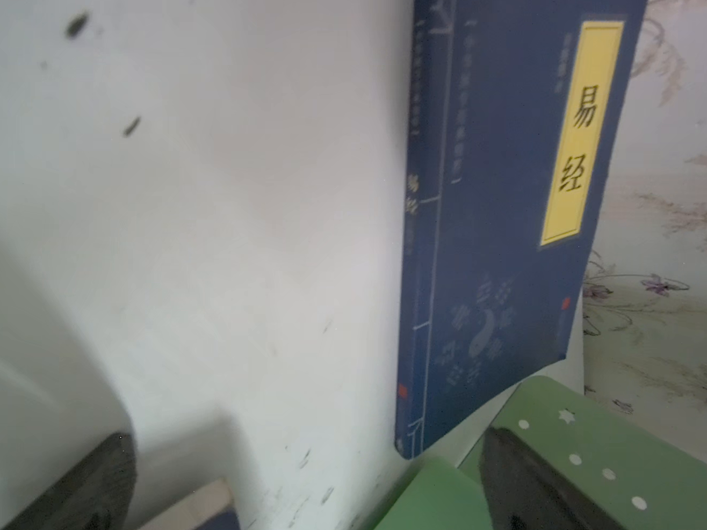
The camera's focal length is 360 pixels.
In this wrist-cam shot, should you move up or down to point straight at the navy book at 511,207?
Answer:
Up
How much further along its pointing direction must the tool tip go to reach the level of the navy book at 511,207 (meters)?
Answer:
0.083 m
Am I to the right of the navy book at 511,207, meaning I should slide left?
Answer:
Nope
